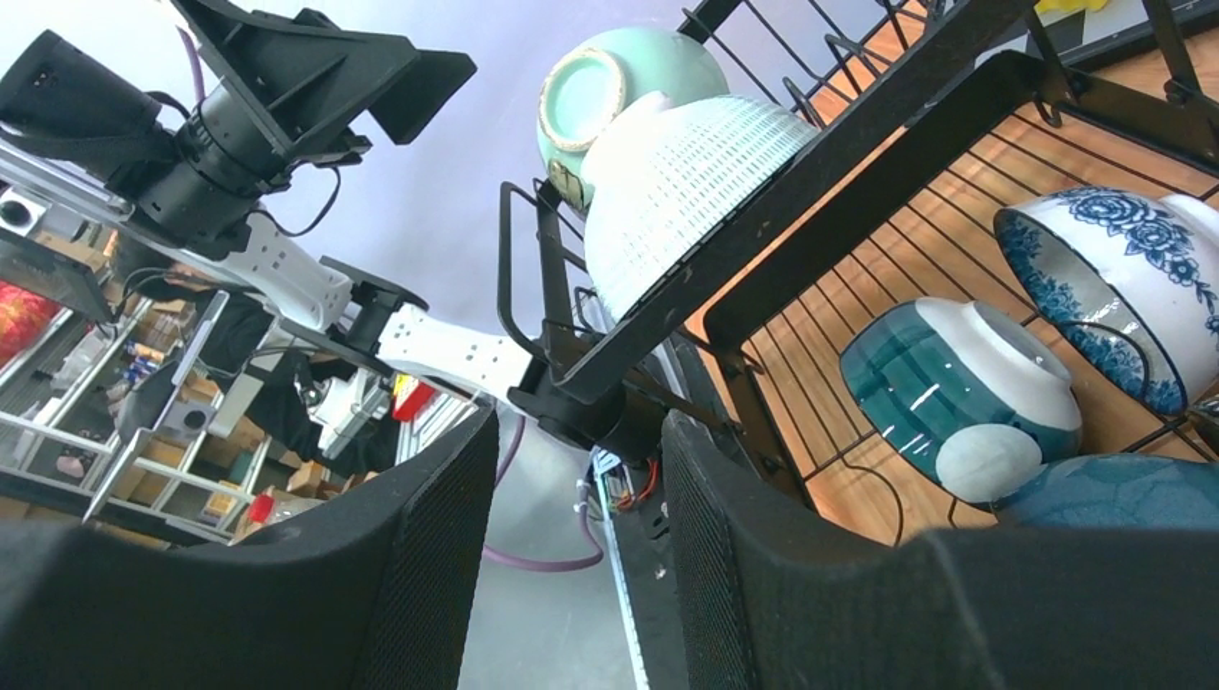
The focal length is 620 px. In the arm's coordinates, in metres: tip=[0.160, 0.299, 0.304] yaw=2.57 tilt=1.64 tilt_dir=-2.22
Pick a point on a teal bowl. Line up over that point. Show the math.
Teal bowl: at (637, 61)
Going straight down, the gripper lands: below the picture
Error right in the picture ≈ 0.019 m
Error up in the picture ≈ 0.227 m
Picture right, in the arm's axes = (cos(yaw), sin(yaw)) = (cos(2.57), sin(2.57)) = (-0.841, 0.541)
Picture up, in the arm's axes = (-sin(yaw), cos(yaw)) = (-0.541, -0.841)
Move = error right × picture right + error up × picture up = 0.019 × (-0.841, 0.541) + 0.227 × (-0.541, -0.841) = (-0.139, -0.181) m
Target = tip + move = (0.160, 0.299) + (-0.139, -0.181) = (0.021, 0.118) m
Length of the move = √((-0.139)² + (-0.181)²) = 0.228 m
Lined up already (within 0.02 m)? 0.228 ≥ 0.02, so no
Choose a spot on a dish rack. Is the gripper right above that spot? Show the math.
Dish rack: at (861, 233)
Going straight down, the gripper lands: below the picture
Error right in the picture ≈ 0.033 m
Error up in the picture ≈ 0.318 m
Picture right, in the arm's axes = (cos(yaw), sin(yaw)) = (cos(2.57), sin(2.57)) = (-0.841, 0.541)
Picture up, in the arm's axes = (-sin(yaw), cos(yaw)) = (-0.541, -0.841)
Move = error right × picture right + error up × picture up = 0.033 × (-0.841, 0.541) + 0.318 × (-0.541, -0.841) = (-0.200, -0.250) m
Target = tip + move = (0.160, 0.299) + (-0.200, -0.250) = (-0.040, 0.049) m
Length of the move = √((-0.200)² + (-0.250)²) = 0.320 m
Lined up (within 0.02 m)? 0.320 ≥ 0.02, so no
